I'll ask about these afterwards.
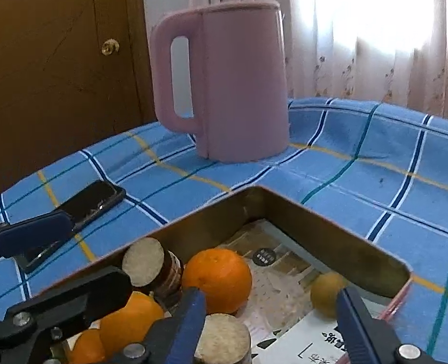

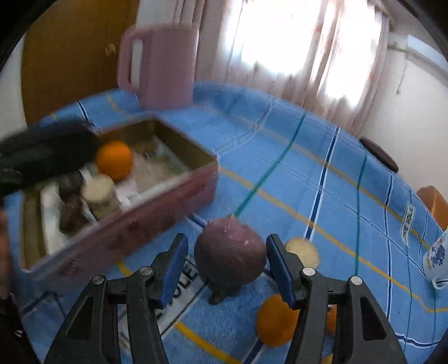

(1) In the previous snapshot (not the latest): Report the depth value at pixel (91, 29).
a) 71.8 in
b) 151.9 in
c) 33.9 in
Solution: c)
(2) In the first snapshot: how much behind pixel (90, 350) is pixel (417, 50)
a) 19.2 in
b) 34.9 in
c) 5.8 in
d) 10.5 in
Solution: b)
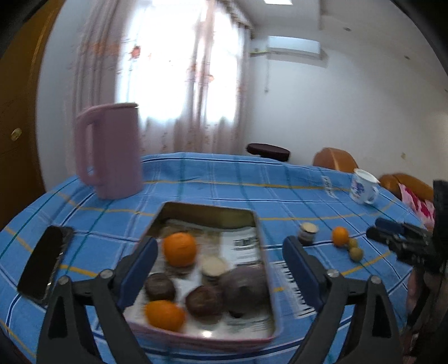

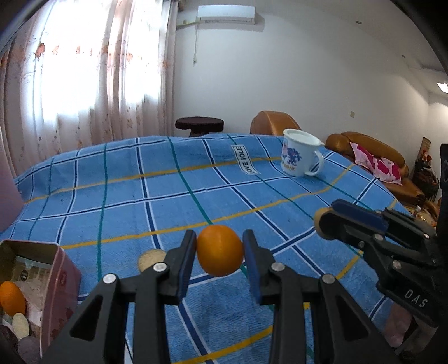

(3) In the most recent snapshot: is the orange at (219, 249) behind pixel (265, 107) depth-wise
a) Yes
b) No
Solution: b)
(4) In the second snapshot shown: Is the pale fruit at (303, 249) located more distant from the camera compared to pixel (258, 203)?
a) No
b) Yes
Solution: a)
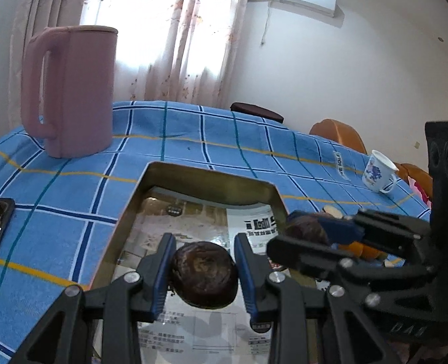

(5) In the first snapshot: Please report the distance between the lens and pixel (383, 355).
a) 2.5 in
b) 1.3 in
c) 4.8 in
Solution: a)
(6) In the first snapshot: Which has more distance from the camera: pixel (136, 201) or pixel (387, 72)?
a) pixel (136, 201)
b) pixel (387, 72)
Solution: b)
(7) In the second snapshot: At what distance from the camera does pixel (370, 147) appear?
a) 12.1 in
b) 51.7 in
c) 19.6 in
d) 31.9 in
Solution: b)
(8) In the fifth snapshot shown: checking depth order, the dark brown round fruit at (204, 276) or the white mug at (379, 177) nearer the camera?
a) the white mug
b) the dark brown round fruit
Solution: b)
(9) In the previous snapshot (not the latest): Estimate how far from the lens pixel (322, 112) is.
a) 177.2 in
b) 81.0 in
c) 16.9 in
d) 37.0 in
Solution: b)
